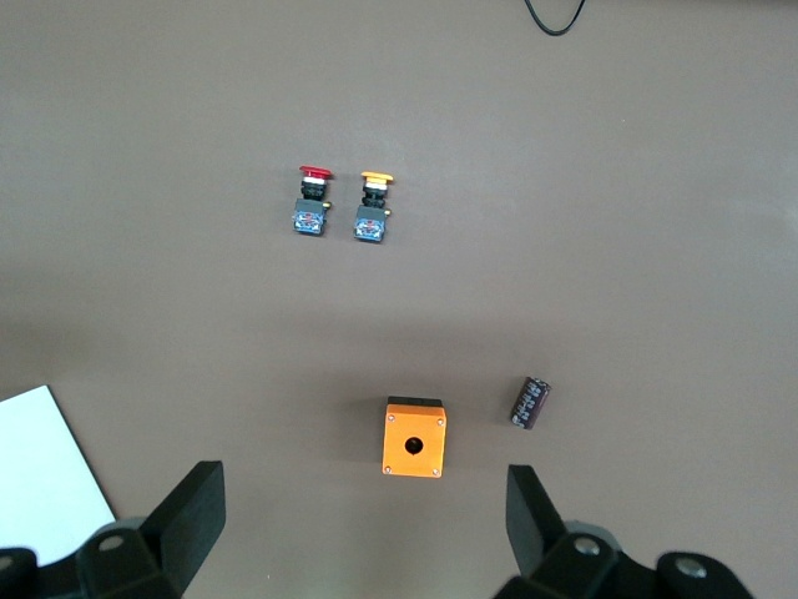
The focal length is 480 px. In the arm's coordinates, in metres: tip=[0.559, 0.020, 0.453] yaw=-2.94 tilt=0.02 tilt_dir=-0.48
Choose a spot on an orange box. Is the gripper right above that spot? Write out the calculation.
Orange box: pixel (414, 421)
Going straight down, the gripper lands at: (395, 311)
Error right in the picture ≈ 0.021 m
Error up in the picture ≈ -0.126 m
Picture right, in the arm's axes = (cos(yaw), sin(yaw)) = (cos(-2.94), sin(-2.94)) = (-0.980, -0.200)
Picture up, in the arm's axes = (-sin(yaw), cos(yaw)) = (0.200, -0.980)
Move = error right * picture right + error up * picture up = 0.021 * (-0.980, -0.200) + (-0.126) * (0.200, -0.980) = (-0.046, 0.119) m
Goal = tip + move = (0.559, 0.020) + (-0.046, 0.119) = (0.513, 0.139) m
Length of the move = sqrt((-0.046)^2 + 0.119^2) = 0.128 m
Lined up (within 0.02 m)? 0.128 >= 0.02, so no
